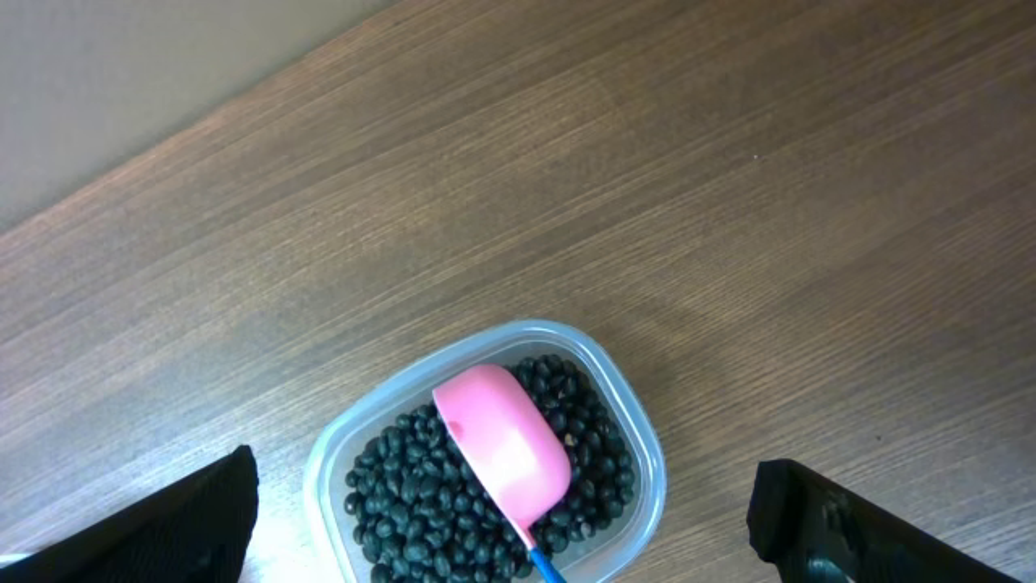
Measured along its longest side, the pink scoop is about 6.9 cm.
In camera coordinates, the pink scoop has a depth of 21.4 cm.
